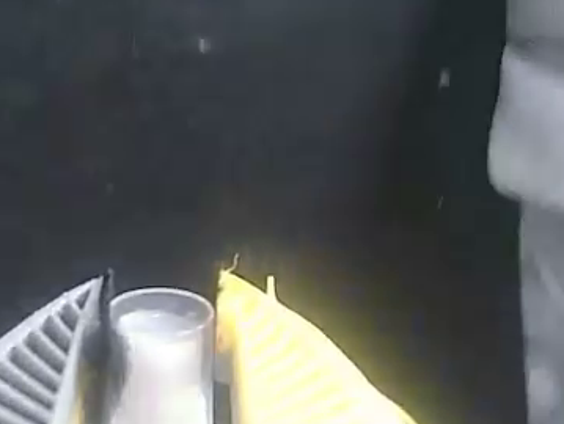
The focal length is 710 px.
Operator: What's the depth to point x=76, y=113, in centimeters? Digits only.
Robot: 31.3
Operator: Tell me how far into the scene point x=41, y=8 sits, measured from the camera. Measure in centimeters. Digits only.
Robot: 30.1
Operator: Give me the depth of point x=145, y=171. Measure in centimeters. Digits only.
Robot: 33.5
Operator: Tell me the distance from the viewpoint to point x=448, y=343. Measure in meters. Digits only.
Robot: 0.461
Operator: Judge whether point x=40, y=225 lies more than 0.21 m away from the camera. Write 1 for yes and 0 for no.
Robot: 1
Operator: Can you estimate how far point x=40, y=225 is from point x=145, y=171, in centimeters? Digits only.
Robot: 5.6
